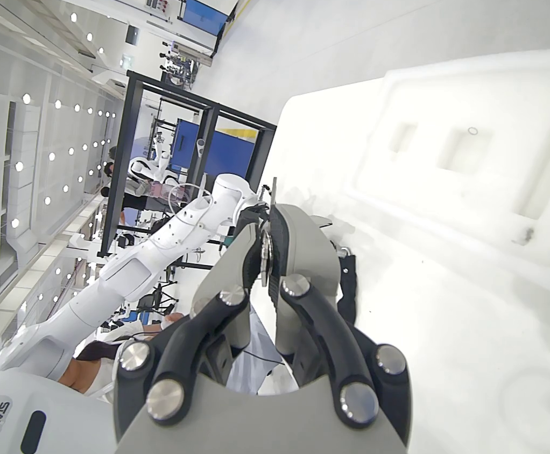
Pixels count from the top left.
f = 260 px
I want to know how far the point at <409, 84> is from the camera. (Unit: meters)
0.36 meters
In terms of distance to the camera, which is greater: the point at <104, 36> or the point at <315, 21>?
the point at <104, 36>
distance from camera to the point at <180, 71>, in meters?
5.69 meters
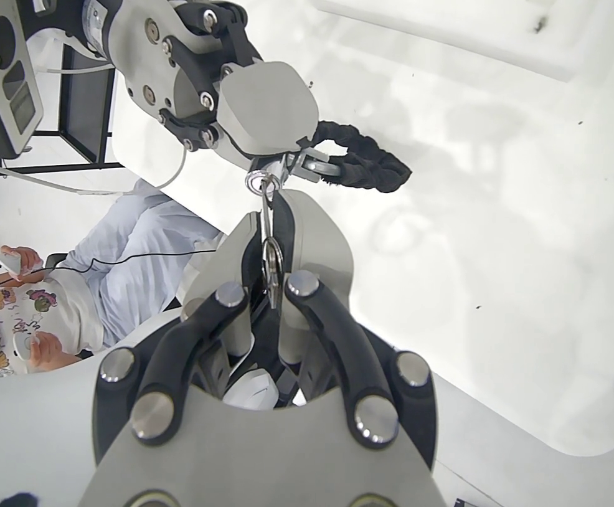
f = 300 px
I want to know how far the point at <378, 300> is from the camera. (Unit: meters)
0.45 meters
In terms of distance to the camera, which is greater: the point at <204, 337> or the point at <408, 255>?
the point at <408, 255>
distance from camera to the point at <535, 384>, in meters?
0.39 meters
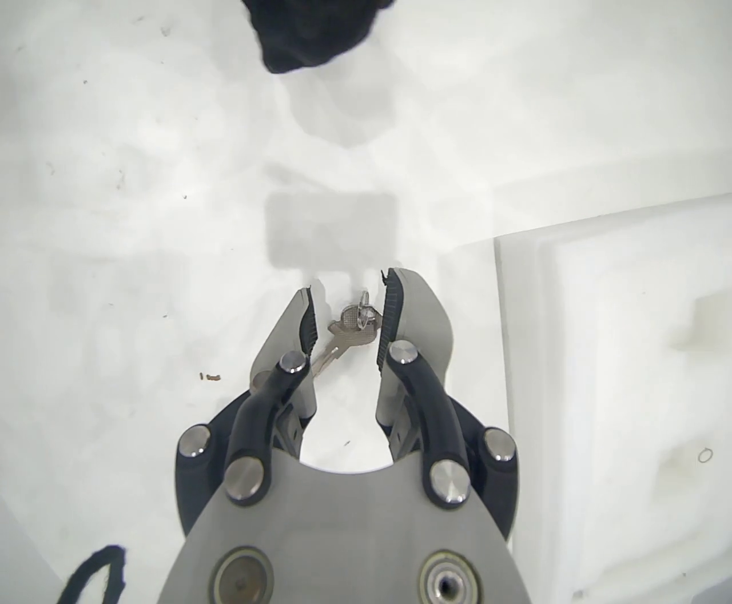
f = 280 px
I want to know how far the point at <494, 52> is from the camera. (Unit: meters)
0.13 meters
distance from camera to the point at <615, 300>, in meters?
0.12 meters
